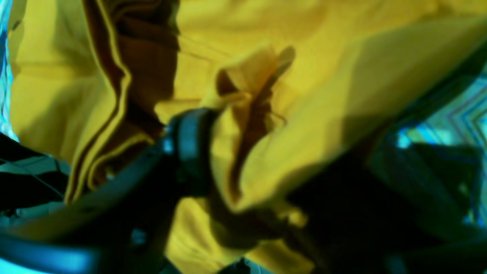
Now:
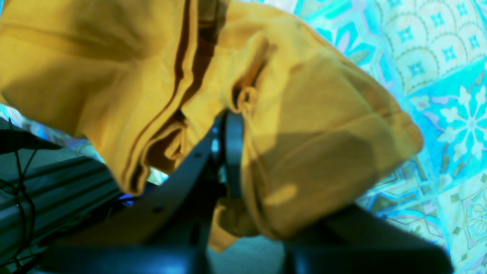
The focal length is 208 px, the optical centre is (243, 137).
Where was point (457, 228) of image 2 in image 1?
out of view
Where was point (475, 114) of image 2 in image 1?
out of view
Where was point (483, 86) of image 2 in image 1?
out of view
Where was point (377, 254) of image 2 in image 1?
on the gripper
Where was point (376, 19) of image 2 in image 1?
out of view
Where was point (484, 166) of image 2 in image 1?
out of view
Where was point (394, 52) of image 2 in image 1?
out of view
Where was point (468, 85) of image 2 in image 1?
out of view
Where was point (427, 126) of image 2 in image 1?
out of view
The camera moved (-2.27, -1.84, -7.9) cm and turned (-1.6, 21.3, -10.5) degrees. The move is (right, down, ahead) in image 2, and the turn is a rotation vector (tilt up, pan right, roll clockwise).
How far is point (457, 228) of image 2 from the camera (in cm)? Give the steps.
In image 1: out of view, so can't triangulate
Estimated depth: about 18.4 cm
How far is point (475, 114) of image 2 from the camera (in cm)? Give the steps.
In image 1: out of view, so can't triangulate
Estimated depth: about 17.2 cm
